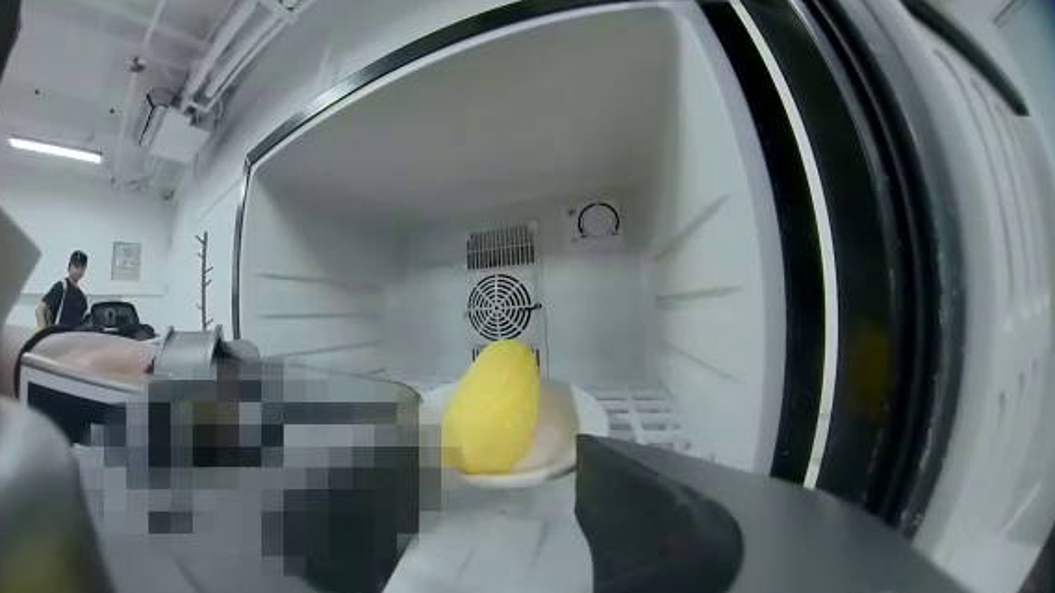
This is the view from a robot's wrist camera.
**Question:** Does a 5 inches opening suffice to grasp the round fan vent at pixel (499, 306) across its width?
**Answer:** yep

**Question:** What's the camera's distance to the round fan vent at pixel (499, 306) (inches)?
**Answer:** 12.9 inches

